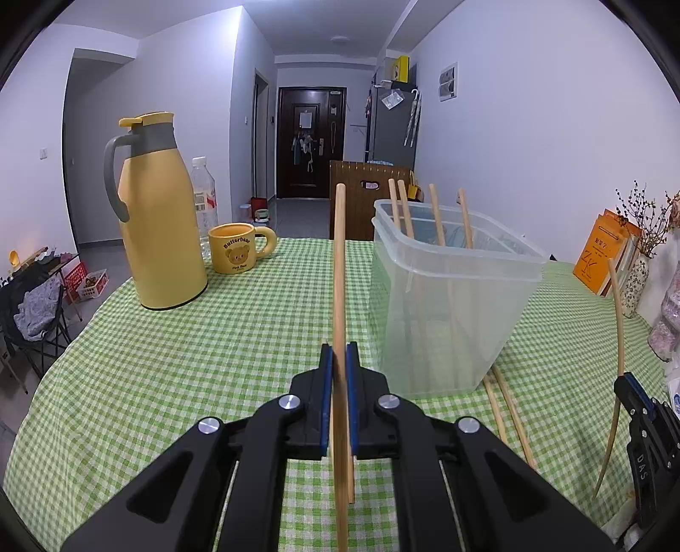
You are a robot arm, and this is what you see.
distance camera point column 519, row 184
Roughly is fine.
Somewhere near 42 in.
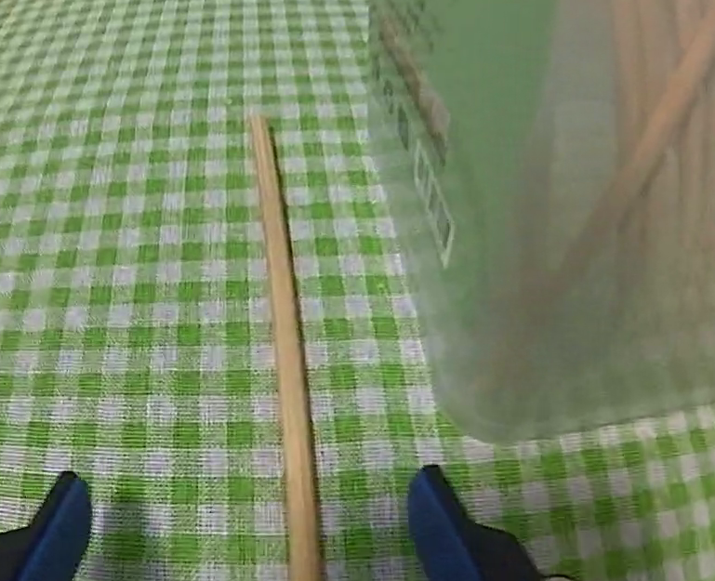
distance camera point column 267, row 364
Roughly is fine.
Somewhere near 6 in.
